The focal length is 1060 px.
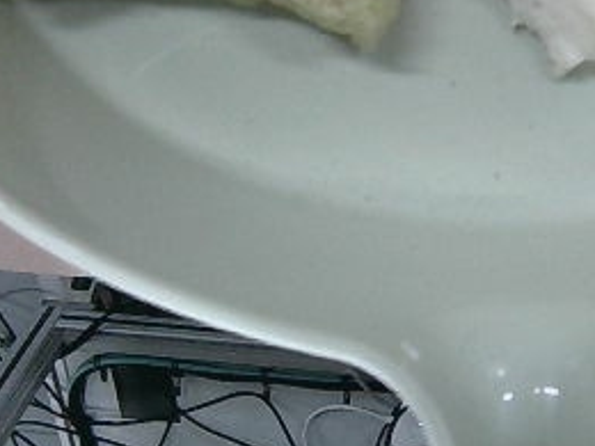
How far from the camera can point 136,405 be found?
158.0 centimetres

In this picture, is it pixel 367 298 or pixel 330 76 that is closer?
pixel 367 298

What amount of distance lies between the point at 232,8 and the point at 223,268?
6.3 cm

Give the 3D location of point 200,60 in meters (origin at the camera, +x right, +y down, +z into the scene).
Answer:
(-0.017, -0.029, 0.197)

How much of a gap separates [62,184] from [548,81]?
0.090 metres

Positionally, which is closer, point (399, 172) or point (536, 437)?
point (536, 437)

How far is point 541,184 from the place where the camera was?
19.1 centimetres

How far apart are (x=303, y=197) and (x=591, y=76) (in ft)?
0.192

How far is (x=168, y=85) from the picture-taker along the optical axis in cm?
19.5

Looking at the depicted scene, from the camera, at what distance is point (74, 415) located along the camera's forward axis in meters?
1.607

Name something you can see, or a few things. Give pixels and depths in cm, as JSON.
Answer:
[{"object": "dustpan", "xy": [502, 218], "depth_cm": 18.6}]

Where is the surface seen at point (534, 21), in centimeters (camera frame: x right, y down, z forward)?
(4.3, -3.7, 19.4)

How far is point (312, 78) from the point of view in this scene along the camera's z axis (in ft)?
0.651

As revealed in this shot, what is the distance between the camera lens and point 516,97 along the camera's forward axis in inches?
7.75

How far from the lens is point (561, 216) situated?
18.6 cm

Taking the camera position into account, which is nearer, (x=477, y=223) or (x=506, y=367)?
(x=506, y=367)

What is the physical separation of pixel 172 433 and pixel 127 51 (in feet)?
4.755

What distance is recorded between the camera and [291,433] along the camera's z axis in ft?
5.066
